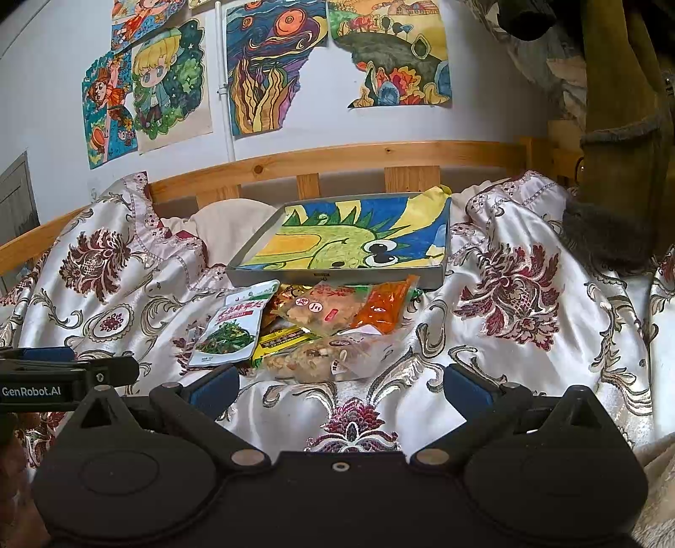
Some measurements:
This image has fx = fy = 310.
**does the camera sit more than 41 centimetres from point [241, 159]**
yes

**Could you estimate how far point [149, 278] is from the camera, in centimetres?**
~44.6 centimetres

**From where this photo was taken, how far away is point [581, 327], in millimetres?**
~241 millimetres

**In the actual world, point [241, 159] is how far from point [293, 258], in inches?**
~13.7 inches

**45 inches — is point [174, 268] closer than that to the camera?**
yes

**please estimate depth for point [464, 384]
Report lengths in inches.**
~4.4 inches

